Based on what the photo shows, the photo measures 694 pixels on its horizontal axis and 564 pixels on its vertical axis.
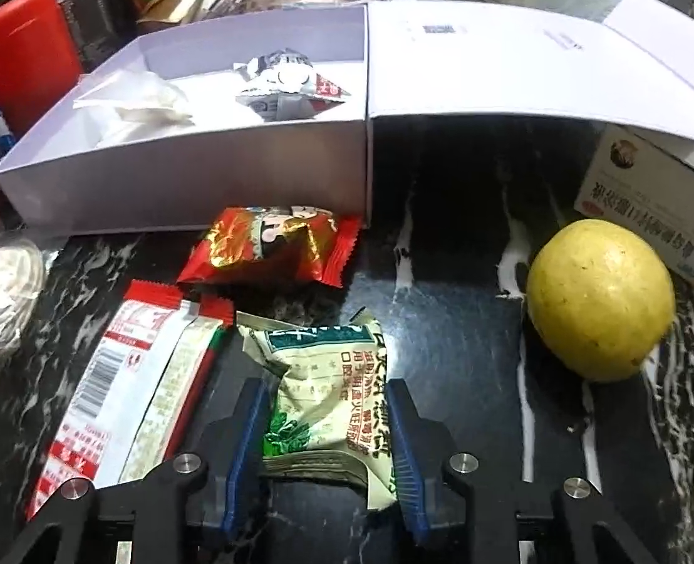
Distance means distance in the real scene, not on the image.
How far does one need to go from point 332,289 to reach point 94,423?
11.2 centimetres

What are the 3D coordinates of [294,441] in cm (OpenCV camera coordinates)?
(-1.5, 4.5, 10.2)

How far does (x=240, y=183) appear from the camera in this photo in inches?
6.36

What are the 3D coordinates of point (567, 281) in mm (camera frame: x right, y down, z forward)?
(72, 0, 112)

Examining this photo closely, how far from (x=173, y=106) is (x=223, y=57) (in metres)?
0.105

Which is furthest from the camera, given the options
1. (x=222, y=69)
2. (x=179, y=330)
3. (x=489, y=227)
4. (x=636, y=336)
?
(x=222, y=69)

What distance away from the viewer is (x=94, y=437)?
4.44 inches

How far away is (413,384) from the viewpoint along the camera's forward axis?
0.136 m

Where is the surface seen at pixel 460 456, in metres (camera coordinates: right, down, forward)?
(0.026, 0.039, 0.079)

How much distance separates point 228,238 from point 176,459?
0.090 meters

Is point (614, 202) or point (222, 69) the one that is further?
point (222, 69)

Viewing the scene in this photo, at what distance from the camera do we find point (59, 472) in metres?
0.103

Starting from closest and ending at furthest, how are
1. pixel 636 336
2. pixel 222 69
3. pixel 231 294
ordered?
pixel 636 336 < pixel 231 294 < pixel 222 69

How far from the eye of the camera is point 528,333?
0.480 feet

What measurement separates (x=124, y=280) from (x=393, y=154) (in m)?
0.165

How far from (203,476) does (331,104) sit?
0.194m

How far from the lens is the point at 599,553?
0.049 m

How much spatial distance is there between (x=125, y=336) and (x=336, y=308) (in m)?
0.089

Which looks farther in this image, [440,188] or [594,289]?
[440,188]

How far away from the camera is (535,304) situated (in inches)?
5.00

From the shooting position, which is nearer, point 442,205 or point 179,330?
point 179,330

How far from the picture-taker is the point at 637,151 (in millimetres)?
141

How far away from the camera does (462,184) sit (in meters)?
0.203
